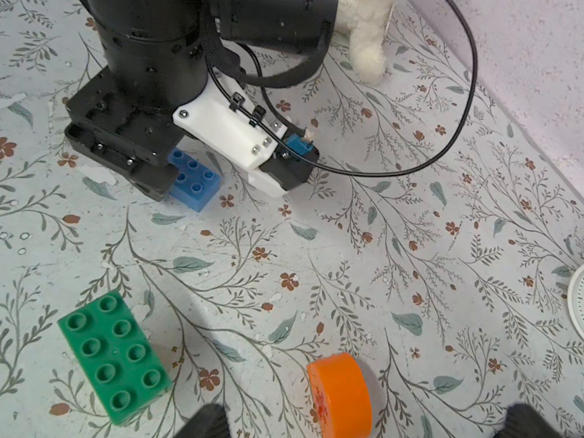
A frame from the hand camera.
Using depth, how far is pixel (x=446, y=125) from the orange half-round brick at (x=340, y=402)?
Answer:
It's about 37.4 centimetres.
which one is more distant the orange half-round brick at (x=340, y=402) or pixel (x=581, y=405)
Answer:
Pixel (x=581, y=405) is deeper.
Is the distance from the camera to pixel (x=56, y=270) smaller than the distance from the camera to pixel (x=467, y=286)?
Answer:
Yes.
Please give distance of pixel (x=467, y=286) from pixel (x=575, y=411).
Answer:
My estimate is 15.8 centimetres.
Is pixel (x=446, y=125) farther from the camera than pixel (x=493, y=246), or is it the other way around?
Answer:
That's pixel (x=446, y=125).
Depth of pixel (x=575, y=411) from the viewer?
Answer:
It's about 35.1 centimetres away.
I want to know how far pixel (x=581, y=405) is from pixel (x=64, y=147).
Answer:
54.8 centimetres or so.
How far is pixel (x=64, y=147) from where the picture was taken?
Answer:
Maybe 38.0 centimetres.
